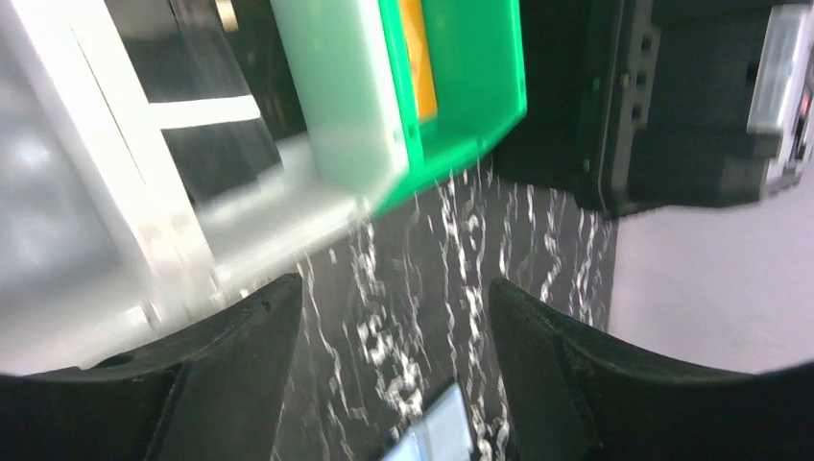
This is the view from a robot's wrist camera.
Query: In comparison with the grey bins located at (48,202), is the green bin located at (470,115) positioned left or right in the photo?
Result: right
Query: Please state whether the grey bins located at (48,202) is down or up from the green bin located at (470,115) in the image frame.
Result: down
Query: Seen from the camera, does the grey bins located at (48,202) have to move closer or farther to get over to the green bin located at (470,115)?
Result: farther
